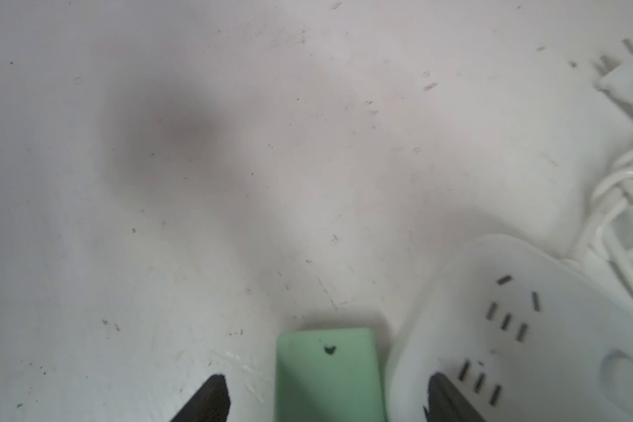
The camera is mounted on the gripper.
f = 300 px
Left or right: which way does the mint-green plug travel to reach the white power strip in this shot? Answer: right
In which vertical direction within the image would the gripper move away from the mint-green plug? Answer: up
So if the arm pushes the gripper 2 centimeters forward, do the fingertips end up past the mint-green plug or not? (yes/no) Answer: yes
